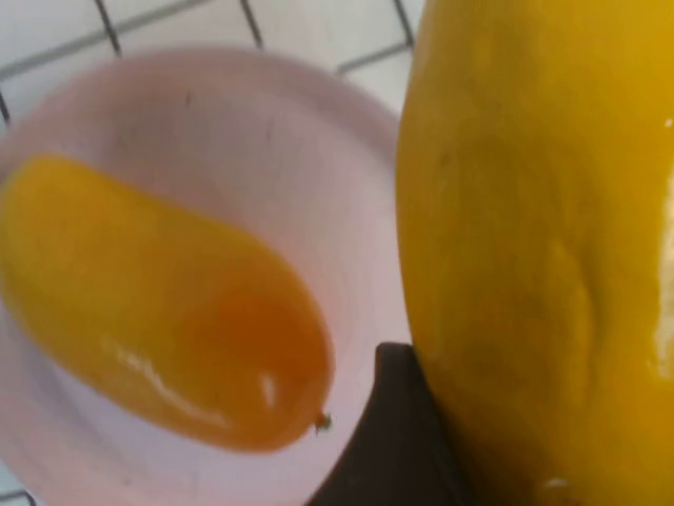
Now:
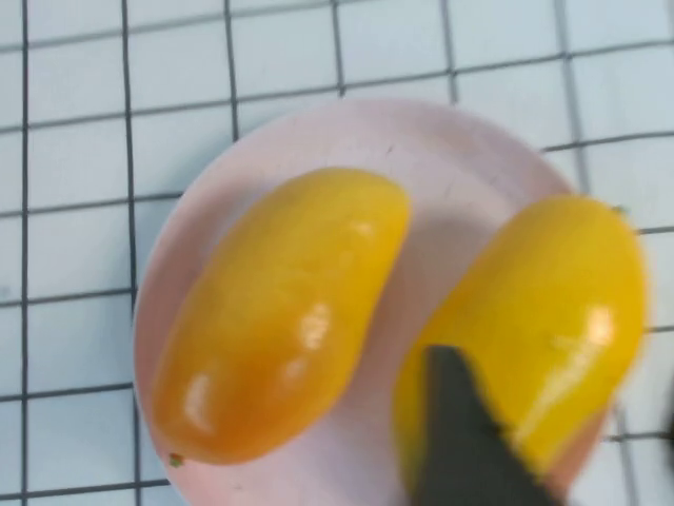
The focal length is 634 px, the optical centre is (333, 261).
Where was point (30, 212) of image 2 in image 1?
out of view
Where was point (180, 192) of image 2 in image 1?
out of view
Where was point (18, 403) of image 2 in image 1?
out of view
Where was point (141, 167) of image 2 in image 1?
out of view
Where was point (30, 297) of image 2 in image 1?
out of view
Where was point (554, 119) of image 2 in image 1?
[382, 17]
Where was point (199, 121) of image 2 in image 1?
out of view
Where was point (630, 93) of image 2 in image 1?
out of view
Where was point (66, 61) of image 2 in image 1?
out of view
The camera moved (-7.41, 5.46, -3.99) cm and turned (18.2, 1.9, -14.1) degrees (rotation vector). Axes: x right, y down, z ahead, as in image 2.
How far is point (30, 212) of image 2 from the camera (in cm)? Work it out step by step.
In image 1: out of view, so can't triangulate
Estimated depth ≈ 29.7 cm
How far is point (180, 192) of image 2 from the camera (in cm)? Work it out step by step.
In image 1: out of view, so can't triangulate
Estimated depth ≈ 29.0 cm
